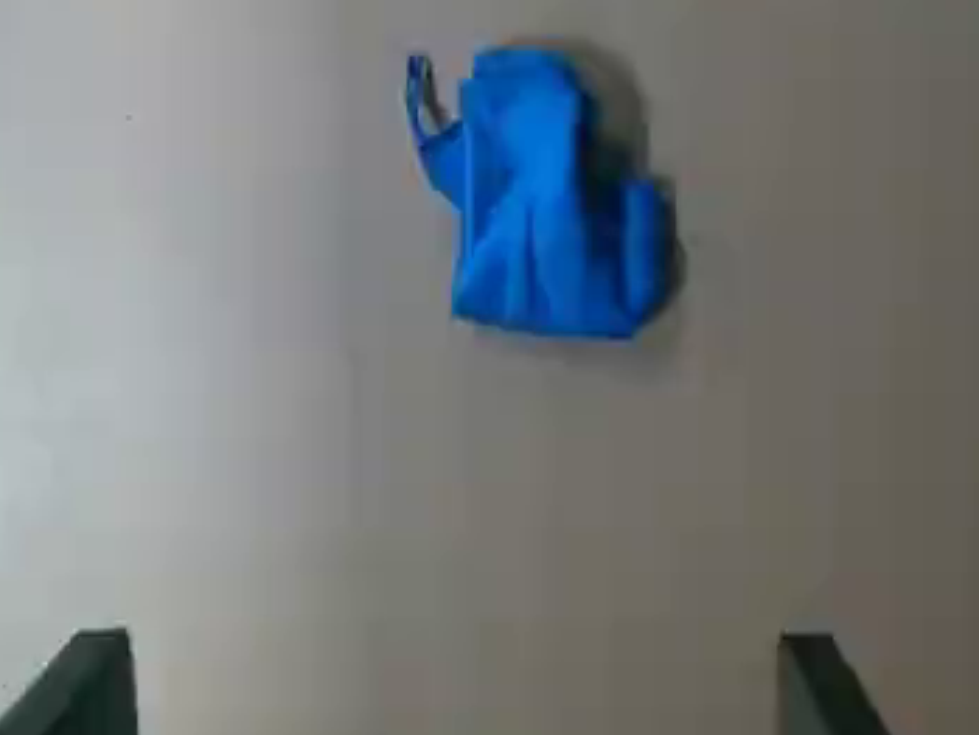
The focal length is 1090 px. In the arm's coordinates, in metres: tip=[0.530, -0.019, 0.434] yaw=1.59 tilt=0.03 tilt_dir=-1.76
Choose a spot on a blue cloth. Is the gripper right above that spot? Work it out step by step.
Blue cloth: pixel (565, 237)
Going straight down, the gripper lands at: (535, 284)
Error right in the image ≈ 0.015 m
Error up in the image ≈ 0.024 m
Image right, in the arm's axes = (cos(yaw), sin(yaw)) = (cos(1.59), sin(1.59)) = (-0.019, 1.000)
Image up, in the arm's axes = (-sin(yaw), cos(yaw)) = (-1.000, -0.019)
Move = error right · image right + error up · image up = 0.015 · (-0.019, 1.000) + 0.024 · (-1.000, -0.019) = (-0.024, 0.015) m
Goal = tip + move = (0.530, -0.019) + (-0.024, 0.015) = (0.506, -0.004) m
Distance to move = √((-0.024)² + 0.015²) = 0.028 m
Lined up (within 0.02 m)? 0.028 ≥ 0.02, so no
